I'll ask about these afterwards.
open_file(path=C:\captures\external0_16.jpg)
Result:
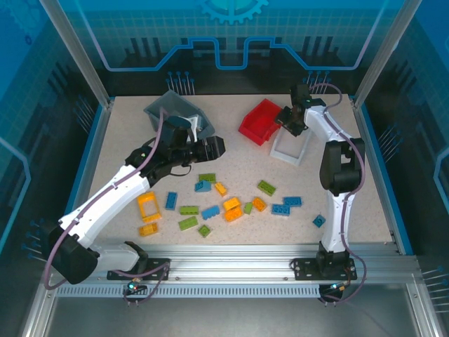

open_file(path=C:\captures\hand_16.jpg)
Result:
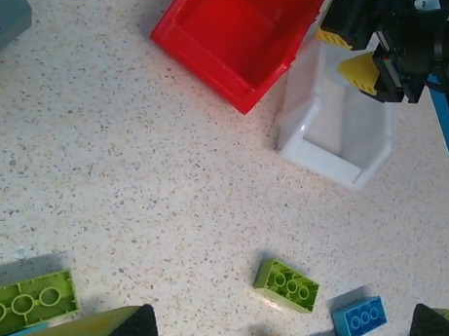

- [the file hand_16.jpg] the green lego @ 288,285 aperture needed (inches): 1.4
